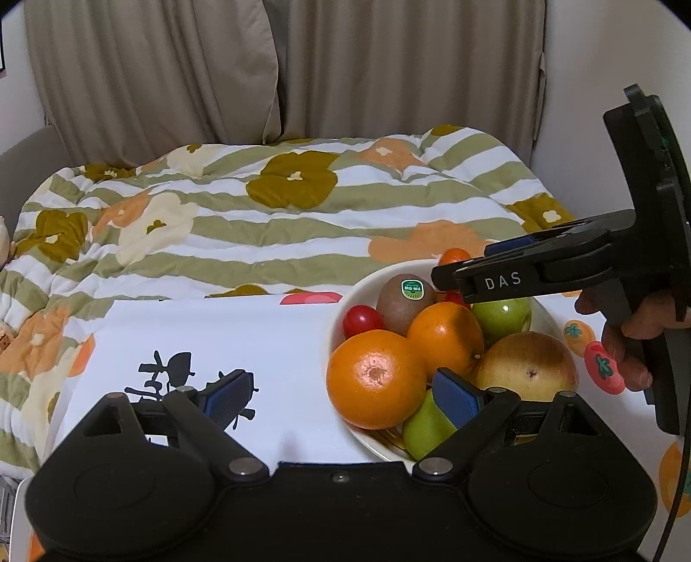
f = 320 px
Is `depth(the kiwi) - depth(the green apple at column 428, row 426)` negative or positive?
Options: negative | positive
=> positive
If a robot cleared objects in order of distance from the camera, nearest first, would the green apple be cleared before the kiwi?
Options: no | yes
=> yes
